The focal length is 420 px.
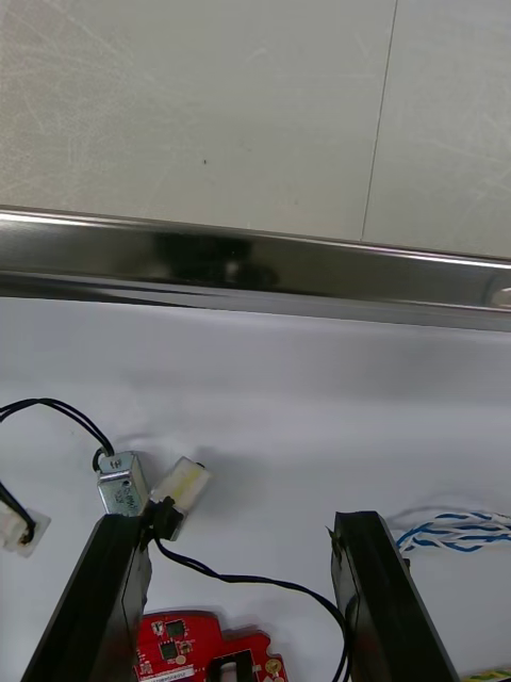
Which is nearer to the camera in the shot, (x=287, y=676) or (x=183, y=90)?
(x=183, y=90)

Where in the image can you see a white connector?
[181, 489]

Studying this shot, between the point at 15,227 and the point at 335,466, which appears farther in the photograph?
the point at 335,466

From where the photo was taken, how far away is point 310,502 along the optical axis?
139 mm

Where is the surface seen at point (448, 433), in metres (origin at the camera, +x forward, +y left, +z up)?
(0.137, -0.067, -0.034)

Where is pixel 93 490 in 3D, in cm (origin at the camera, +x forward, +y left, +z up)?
(12.9, 4.7, -4.9)

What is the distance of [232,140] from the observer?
106 mm

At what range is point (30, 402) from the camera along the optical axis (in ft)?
0.39

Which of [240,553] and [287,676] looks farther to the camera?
[287,676]

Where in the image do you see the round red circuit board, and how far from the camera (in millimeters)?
(196, 642), 147 millimeters

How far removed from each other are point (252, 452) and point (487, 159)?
0.355ft

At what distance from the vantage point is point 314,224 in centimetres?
11.5

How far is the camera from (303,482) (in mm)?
136

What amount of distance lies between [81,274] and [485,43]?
115 millimetres

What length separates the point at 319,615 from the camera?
0.15 m

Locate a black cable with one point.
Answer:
[245, 581]

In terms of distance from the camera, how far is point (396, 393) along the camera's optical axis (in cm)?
13.0

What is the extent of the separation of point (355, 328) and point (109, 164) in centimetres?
8.0

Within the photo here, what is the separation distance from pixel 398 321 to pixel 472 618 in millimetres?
133

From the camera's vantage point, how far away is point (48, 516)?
130mm
